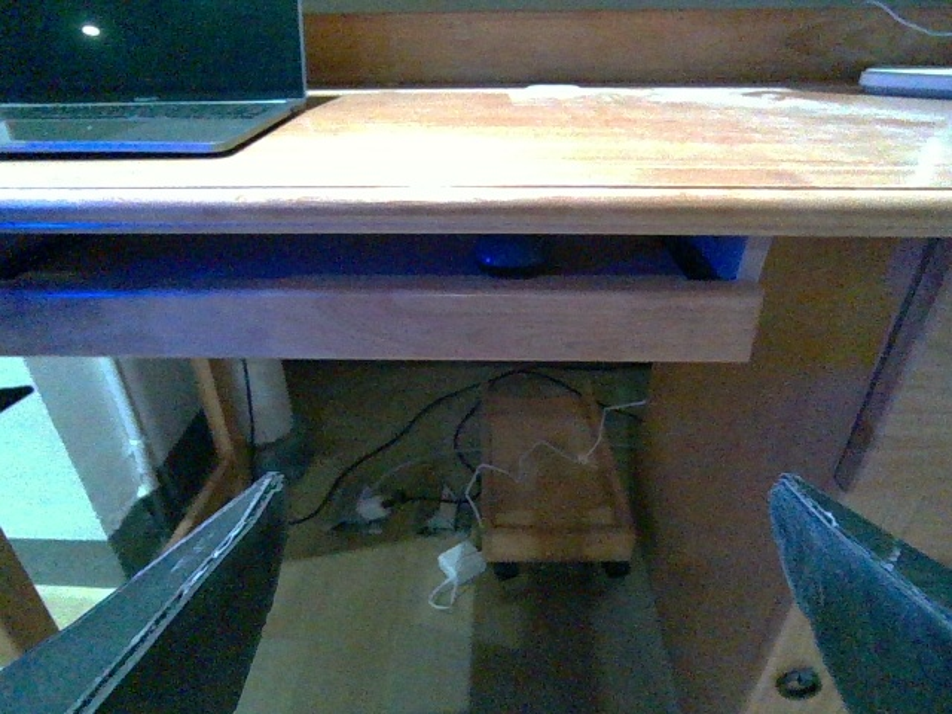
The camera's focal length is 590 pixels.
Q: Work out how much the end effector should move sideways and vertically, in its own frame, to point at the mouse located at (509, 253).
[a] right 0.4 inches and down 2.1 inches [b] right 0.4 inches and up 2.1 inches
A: a
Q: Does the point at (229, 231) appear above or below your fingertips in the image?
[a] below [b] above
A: b
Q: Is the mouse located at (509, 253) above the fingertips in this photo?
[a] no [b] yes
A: b
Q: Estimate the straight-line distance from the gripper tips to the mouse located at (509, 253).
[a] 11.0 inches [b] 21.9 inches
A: a
